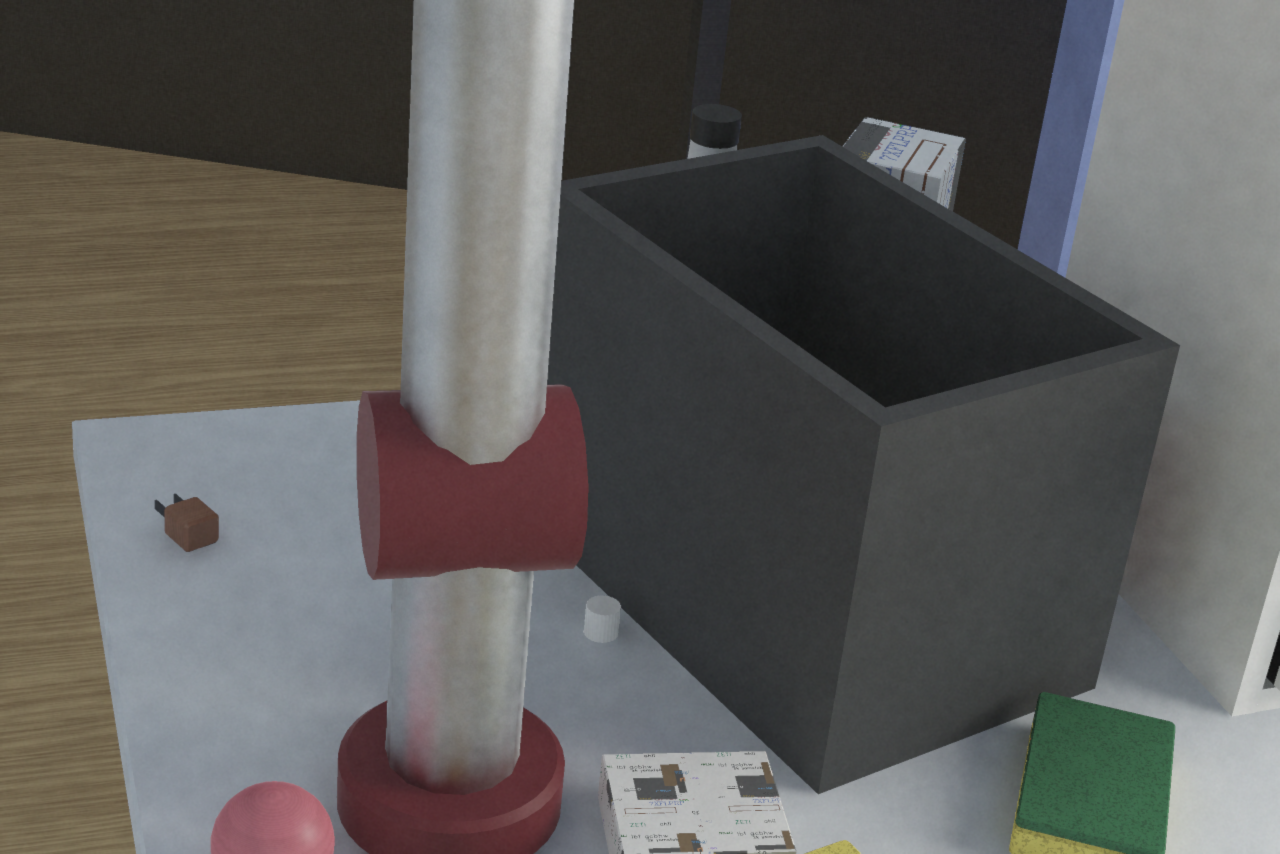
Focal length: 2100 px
Question: Guess how far the sponge at pixel column 1094, row 781 is from the lens.
Options: 234.1 inches | 132.3 inches | 42.3 inches | 74.8 inches
Answer: 42.3 inches

Question: Based on this photo, what's the distance between the sponge at pixel column 1094, row 781 and the cap at pixel column 602, row 619?
Options: 24.1 inches | 11.1 inches
Answer: 11.1 inches

Question: Compare the depth of the charger at pixel column 189, row 522 and pixel column 530, row 817. Which is farther?
Options: the charger at pixel column 189, row 522 | pixel column 530, row 817
Answer: the charger at pixel column 189, row 522

